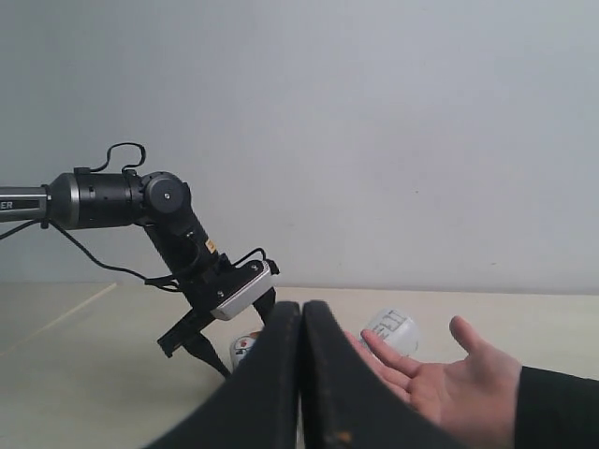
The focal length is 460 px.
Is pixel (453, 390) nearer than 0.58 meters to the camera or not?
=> Yes.
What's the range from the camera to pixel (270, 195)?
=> Approx. 805 millimeters.
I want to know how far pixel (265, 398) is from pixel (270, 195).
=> Approx. 734 millimeters.
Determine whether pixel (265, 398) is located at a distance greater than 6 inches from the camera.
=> No.
